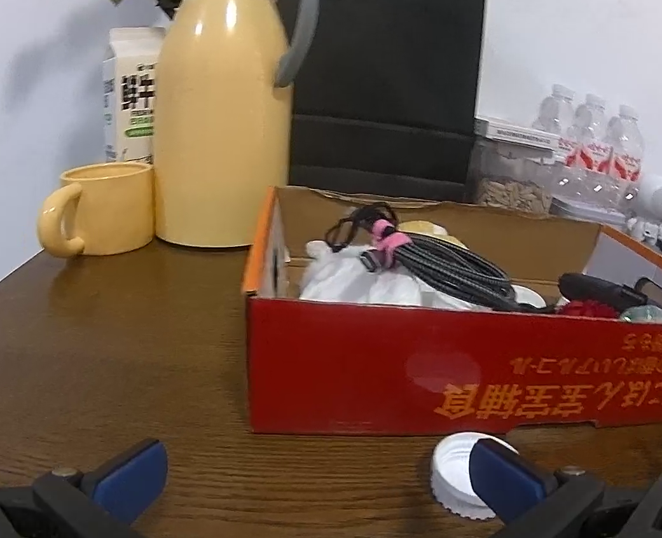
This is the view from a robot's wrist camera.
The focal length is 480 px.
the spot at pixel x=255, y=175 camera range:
0.44 meters
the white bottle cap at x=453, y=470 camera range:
0.17 meters
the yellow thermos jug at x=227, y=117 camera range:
0.41 meters
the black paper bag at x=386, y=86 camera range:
0.54 meters
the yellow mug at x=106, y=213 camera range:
0.40 meters
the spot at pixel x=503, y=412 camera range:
0.21 meters
